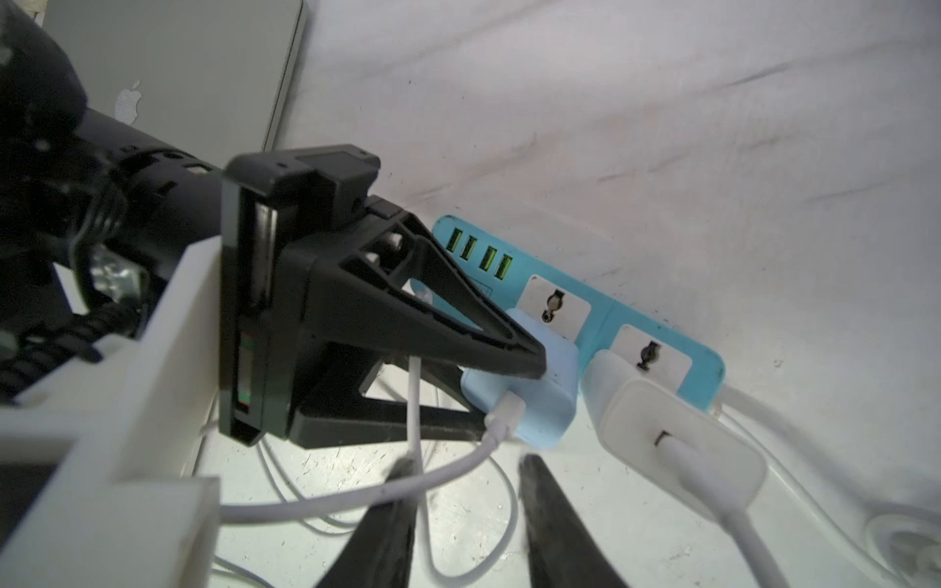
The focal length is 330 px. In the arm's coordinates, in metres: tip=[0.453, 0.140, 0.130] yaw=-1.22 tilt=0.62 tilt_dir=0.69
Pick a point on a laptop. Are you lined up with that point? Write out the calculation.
Laptop: at (184, 68)
Where the gripper would land if lowered straight down: (466, 476)
Gap right in the image ≈ -0.264 m
Gap up in the image ≈ 0.238 m
Image right, in the arm's axes = (cos(yaw), sin(yaw)) = (cos(-1.22), sin(-1.22)) = (0.344, -0.939)
Image up, in the arm's axes = (-sin(yaw), cos(yaw)) = (0.939, 0.344)
Move = gap right * image right + gap up * image up = -0.264 * (0.344, -0.939) + 0.238 * (0.939, 0.344) = (0.133, 0.330) m
Goal = tip + move = (0.453, 0.140) + (0.133, 0.330) = (0.586, 0.470) m
Length of the move = sqrt(0.133^2 + 0.330^2) = 0.356 m
Lined up (within 0.02 m)? 0.356 >= 0.02, so no
